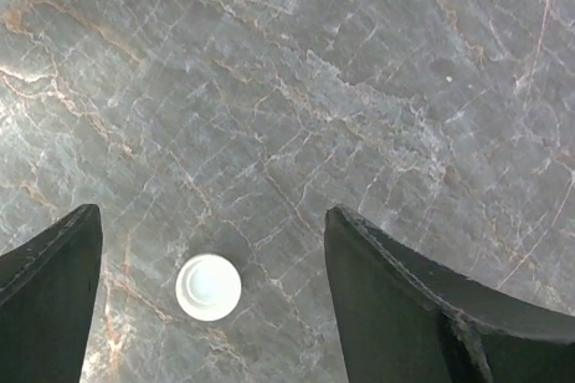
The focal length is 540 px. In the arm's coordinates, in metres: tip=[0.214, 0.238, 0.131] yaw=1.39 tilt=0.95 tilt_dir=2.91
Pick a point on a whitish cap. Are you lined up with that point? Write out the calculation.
Whitish cap: pixel (208, 287)
Going straight down, the gripper lands at: (197, 203)
Offset right in the image ≈ 0.006 m
Offset up in the image ≈ -0.042 m
Image right, in the arm's axes = (cos(yaw), sin(yaw)) = (cos(1.39), sin(1.39)) = (0.180, 0.984)
Image up, in the arm's axes = (-sin(yaw), cos(yaw)) = (-0.984, 0.180)
Move = offset right × image right + offset up × image up = 0.006 × (0.180, 0.984) + (-0.042) × (-0.984, 0.180) = (0.042, -0.002) m
New position = tip + move = (0.214, 0.238) + (0.042, -0.002) = (0.256, 0.236) m
Distance to move = √(0.042² + (-0.002)²) = 0.042 m
Lined up (within 0.02 m)? 0.042 ≥ 0.02, so no
